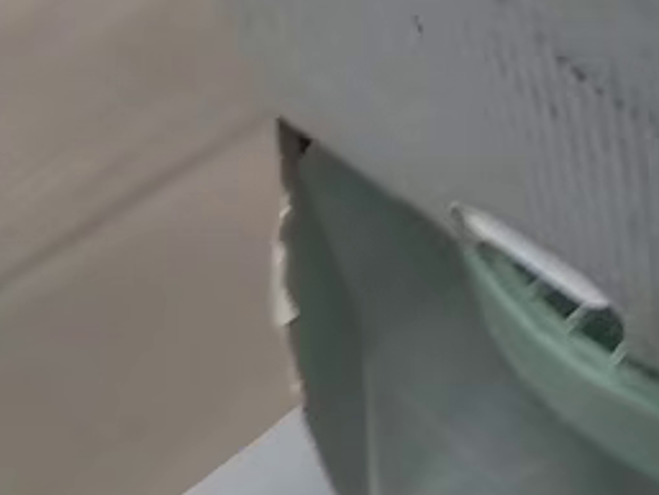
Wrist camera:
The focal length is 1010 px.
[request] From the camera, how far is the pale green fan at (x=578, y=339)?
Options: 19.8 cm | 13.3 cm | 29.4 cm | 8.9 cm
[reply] 13.3 cm
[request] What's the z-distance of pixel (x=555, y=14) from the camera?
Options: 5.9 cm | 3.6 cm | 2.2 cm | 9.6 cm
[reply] 9.6 cm
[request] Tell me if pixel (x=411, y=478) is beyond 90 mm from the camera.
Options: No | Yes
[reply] Yes
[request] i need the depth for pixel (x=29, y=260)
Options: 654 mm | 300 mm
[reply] 300 mm
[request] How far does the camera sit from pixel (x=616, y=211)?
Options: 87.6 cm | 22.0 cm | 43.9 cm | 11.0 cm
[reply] 11.0 cm
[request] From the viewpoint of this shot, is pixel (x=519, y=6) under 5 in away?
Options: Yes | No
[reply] Yes
